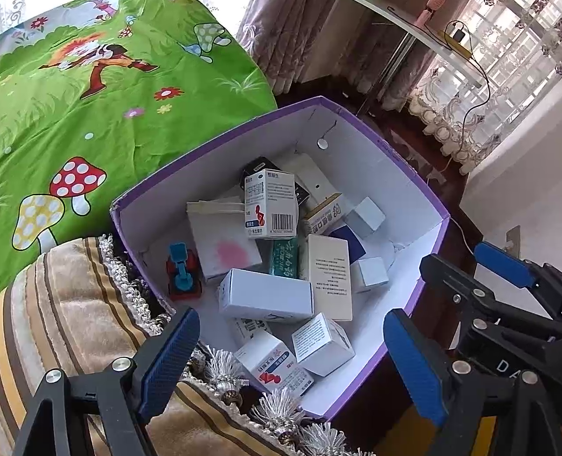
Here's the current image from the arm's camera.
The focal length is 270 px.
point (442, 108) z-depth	1263 millimeters
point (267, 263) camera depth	306 millimeters
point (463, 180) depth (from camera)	1390 millimeters
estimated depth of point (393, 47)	1150 millimeters
